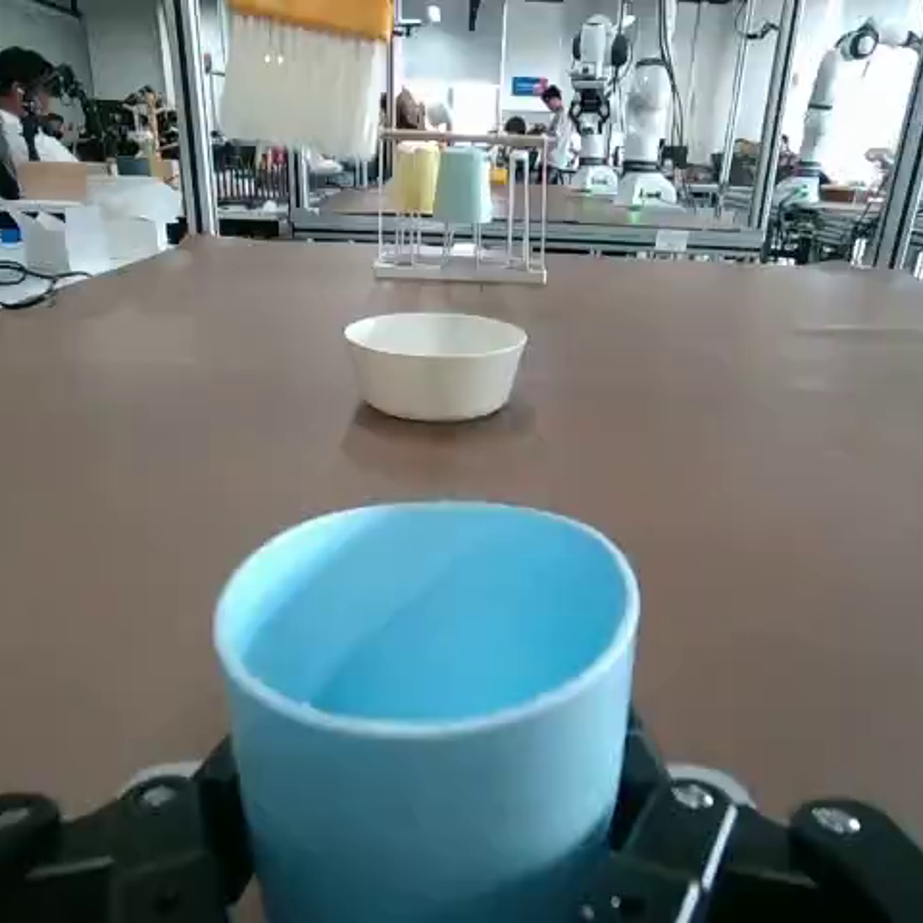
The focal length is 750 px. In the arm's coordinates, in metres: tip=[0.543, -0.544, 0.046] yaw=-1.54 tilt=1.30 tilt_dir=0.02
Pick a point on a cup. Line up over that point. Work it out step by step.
Cup: pixel (431, 695)
Where the gripper would land: (448, 876)
Error right in the image: about -0.005 m
Error up in the image: about 0.007 m
Image right, in the arm's axes = (cos(yaw), sin(yaw)) = (cos(-1.54), sin(-1.54)) = (0.031, -1.000)
Image up, in the arm's axes = (-sin(yaw), cos(yaw)) = (1.000, 0.031)
Move = error right * image right + error up * image up = -0.005 * (0.031, -1.000) + 0.007 * (1.000, 0.031) = (0.007, 0.005) m
Goal = tip + move = (0.543, -0.544) + (0.007, 0.005) = (0.550, -0.539) m
Distance to move = sqrt(0.007^2 + 0.005^2) = 0.009 m
Lined up before the move (within 0.02 m)? 0.009 < 0.02, so yes
